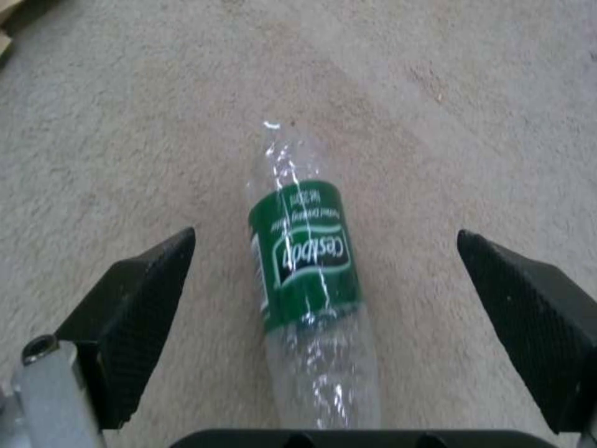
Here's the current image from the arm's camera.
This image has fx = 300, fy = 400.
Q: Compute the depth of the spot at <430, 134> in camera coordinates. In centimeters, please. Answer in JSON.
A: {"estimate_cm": 25.8}
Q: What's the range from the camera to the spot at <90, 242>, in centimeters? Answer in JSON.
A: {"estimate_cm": 18.0}
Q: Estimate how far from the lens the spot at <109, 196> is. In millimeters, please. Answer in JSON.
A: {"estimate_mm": 192}
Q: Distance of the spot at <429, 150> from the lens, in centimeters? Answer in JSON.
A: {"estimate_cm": 25.1}
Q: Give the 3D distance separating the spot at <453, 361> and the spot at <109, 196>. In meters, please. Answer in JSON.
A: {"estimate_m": 0.233}
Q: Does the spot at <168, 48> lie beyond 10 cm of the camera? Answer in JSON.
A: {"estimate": true}
